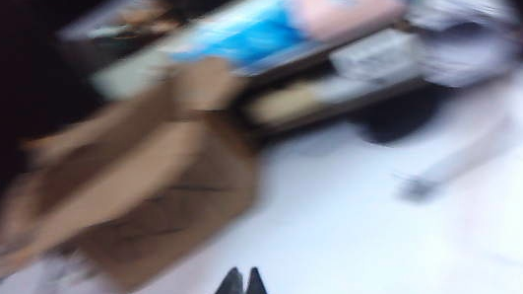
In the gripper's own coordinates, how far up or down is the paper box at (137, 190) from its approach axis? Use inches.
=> down by 7.1 inches
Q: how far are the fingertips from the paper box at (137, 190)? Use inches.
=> about 12.0 inches
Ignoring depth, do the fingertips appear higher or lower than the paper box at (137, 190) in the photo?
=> lower
